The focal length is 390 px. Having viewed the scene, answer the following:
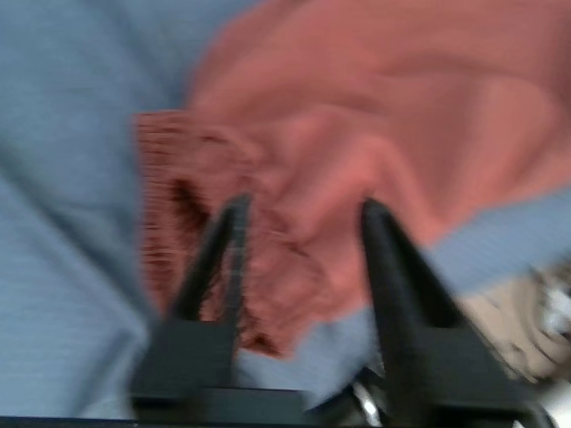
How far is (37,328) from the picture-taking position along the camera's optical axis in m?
0.19

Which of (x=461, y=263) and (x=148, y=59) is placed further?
(x=461, y=263)

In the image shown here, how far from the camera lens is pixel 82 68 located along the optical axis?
0.21 metres

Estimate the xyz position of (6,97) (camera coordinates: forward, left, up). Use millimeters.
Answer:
(197, 147, 61)

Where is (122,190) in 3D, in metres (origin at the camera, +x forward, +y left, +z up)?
(0.220, 0.094, 0.014)

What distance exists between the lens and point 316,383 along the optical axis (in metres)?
0.27

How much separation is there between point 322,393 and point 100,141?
222 mm

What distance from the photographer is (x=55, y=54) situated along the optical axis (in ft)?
0.68

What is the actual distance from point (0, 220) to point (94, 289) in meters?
0.06

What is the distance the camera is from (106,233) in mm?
215

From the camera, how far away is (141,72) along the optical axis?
0.23 metres

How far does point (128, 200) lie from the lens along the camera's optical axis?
0.727 feet

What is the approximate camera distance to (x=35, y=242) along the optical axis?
0.20 meters

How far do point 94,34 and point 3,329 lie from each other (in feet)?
0.55

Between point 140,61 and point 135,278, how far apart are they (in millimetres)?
128

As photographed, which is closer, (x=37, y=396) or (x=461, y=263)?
(x=37, y=396)

